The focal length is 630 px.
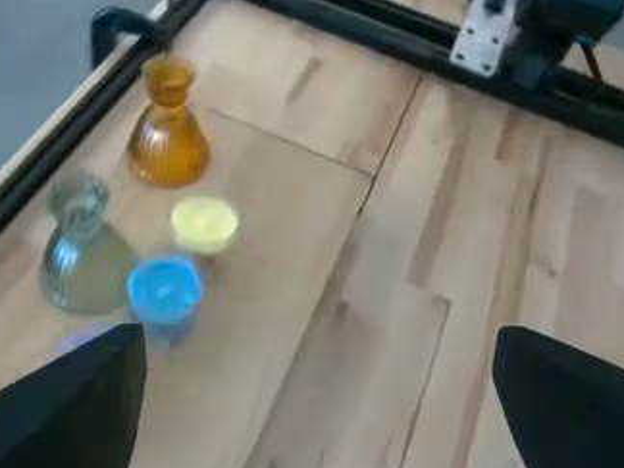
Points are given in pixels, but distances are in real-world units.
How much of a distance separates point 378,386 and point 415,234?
155 millimetres

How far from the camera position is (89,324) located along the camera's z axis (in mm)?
414

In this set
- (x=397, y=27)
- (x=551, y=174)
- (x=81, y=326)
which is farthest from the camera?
(x=397, y=27)

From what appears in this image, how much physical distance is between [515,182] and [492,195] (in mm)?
35

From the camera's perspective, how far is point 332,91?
2.167ft

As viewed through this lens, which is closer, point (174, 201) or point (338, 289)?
point (174, 201)

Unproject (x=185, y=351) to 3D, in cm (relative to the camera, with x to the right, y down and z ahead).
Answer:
(-8.6, 8.0, 41.7)

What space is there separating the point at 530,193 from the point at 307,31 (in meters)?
0.301

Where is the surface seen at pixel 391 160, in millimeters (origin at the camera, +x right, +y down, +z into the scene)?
(77, -72, 619)

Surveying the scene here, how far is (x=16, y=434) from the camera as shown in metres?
0.064

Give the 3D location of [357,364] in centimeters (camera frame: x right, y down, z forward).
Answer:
(3.4, 10.2, 48.6)

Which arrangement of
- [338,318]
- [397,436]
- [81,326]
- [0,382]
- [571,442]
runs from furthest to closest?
[338,318], [397,436], [81,326], [0,382], [571,442]

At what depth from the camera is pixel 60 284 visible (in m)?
0.405

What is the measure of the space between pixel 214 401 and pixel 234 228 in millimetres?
118

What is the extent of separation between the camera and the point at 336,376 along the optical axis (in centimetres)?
47.7

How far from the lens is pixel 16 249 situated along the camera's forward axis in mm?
482

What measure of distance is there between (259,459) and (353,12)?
0.527 m

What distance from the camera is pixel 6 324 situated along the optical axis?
1.320 feet

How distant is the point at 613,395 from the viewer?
8.0 cm

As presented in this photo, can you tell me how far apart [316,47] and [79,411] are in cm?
66.4

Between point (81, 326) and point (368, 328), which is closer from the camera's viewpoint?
point (81, 326)

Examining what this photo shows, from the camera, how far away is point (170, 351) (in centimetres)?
41.4

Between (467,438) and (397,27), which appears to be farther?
(397,27)
